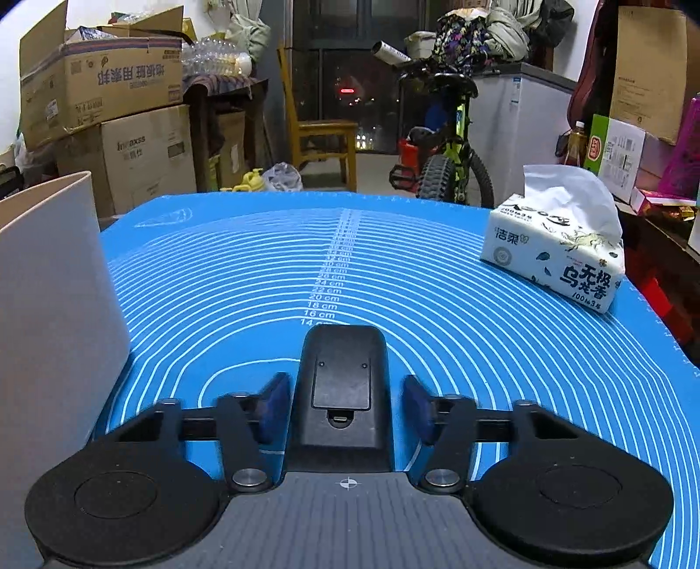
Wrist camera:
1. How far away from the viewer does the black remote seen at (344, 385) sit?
5.9 inches
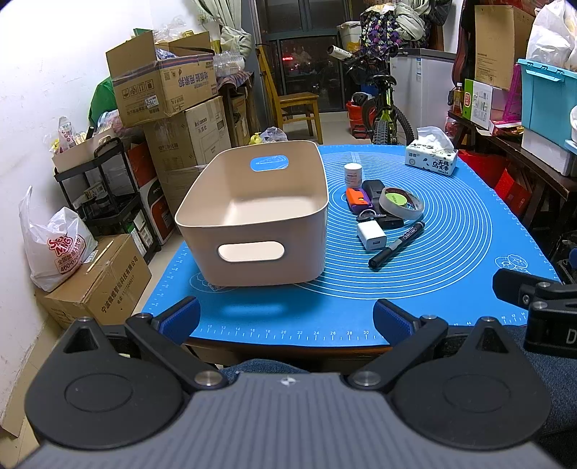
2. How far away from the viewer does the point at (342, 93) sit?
120.0 inches
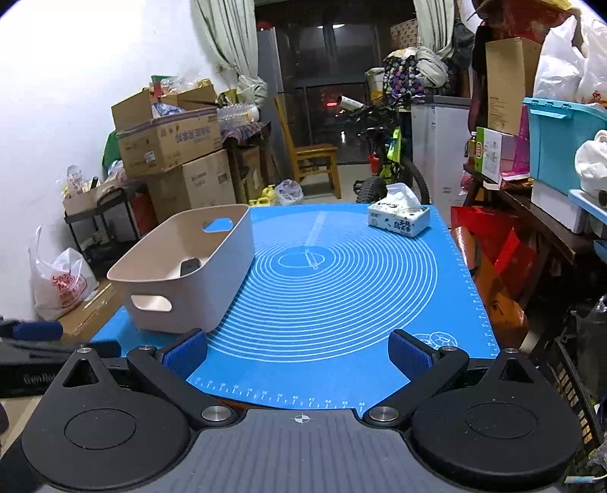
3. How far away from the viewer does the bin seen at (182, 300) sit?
15.0 inches
